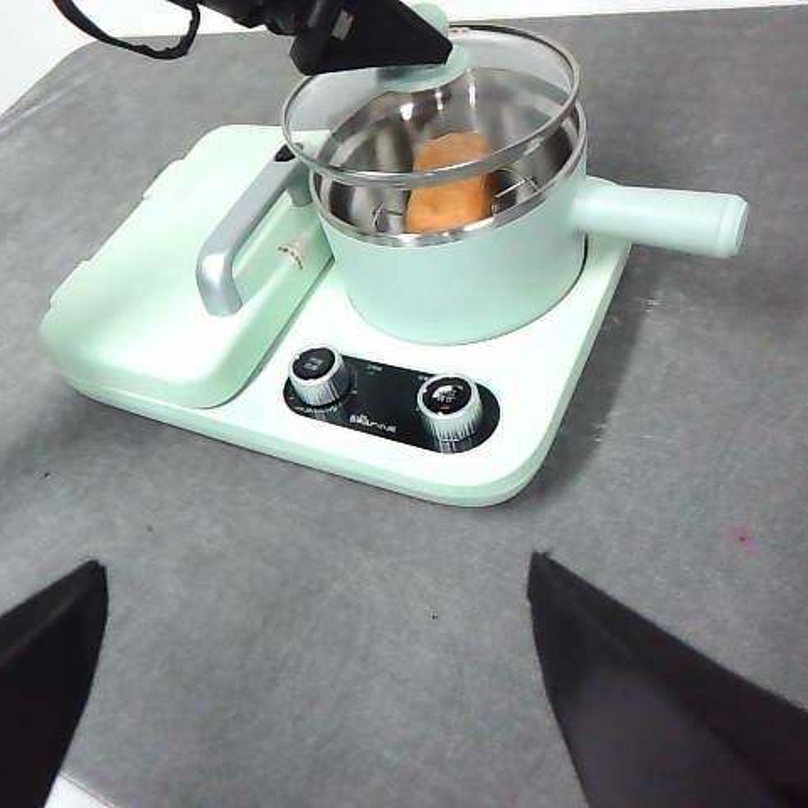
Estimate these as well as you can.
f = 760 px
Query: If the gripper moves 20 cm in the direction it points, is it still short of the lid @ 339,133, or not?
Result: yes
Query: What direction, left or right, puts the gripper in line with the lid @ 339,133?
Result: right
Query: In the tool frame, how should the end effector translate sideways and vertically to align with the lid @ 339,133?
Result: right 1.3 cm and up 5.7 cm
